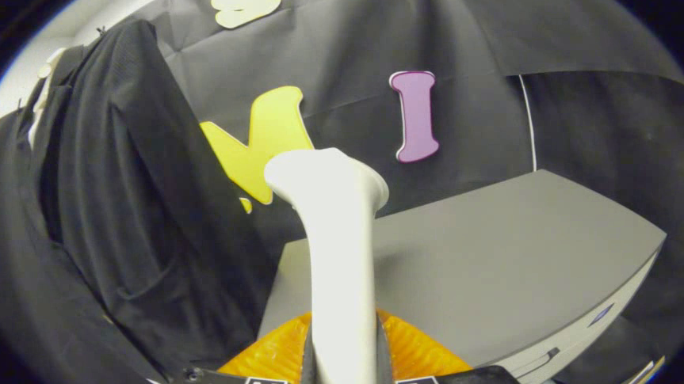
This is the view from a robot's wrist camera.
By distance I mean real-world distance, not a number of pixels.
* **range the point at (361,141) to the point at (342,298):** 59.1 cm.
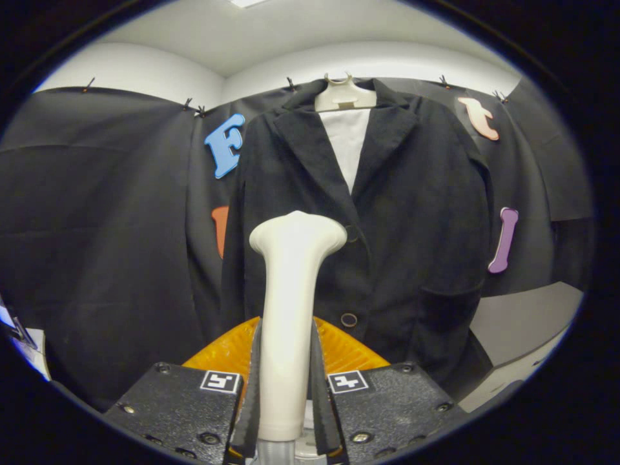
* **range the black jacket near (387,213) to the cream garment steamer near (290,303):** 19.3 cm.
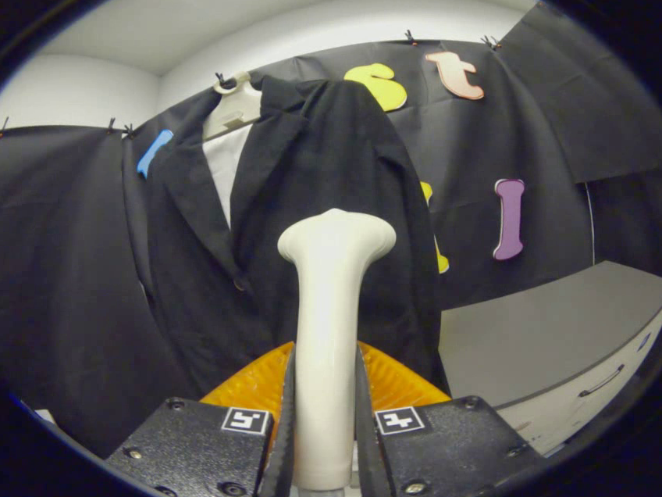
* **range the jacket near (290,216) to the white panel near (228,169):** 11.9 cm.
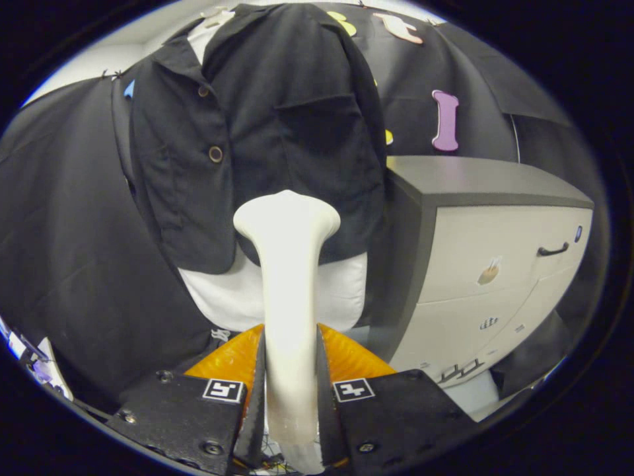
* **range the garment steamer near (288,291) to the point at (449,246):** 18.2 cm.
